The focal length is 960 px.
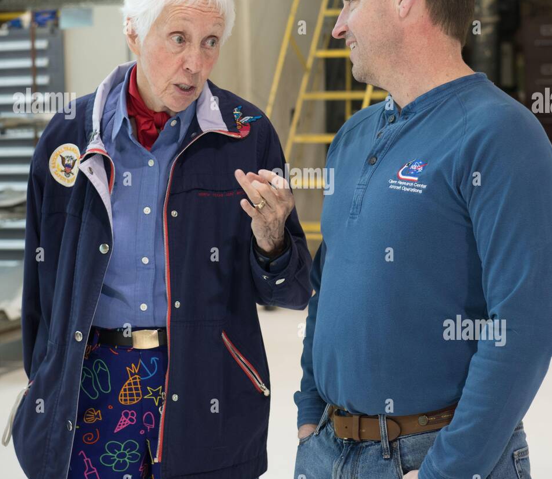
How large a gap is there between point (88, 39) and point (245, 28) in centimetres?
134

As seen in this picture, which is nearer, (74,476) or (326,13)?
(74,476)

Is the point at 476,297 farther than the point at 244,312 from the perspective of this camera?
No

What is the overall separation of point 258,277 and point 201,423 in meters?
0.34

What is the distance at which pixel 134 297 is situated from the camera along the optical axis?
2089mm

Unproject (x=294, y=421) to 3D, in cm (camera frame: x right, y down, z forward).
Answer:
(10, 93, 490)

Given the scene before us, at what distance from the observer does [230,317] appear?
2136mm

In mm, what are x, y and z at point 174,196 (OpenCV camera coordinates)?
(-218, -93, 2073)

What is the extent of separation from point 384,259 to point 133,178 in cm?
71

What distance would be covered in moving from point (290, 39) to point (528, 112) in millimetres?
6761

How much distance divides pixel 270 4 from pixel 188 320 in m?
6.86

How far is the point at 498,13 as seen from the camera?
10988 mm

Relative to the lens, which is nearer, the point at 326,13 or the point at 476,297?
the point at 476,297

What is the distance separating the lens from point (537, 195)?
1.52 meters

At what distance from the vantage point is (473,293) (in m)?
1.66

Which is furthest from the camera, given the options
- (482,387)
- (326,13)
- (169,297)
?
(326,13)

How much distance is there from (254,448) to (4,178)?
504cm

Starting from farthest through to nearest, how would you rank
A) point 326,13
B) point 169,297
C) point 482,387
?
point 326,13 → point 169,297 → point 482,387

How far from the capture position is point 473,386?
156 cm

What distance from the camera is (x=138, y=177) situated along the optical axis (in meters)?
2.14

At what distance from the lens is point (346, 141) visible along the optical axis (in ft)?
6.47

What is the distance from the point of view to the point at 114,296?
82.5 inches

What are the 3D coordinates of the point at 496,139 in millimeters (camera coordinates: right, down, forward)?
(360, -162, 1545)
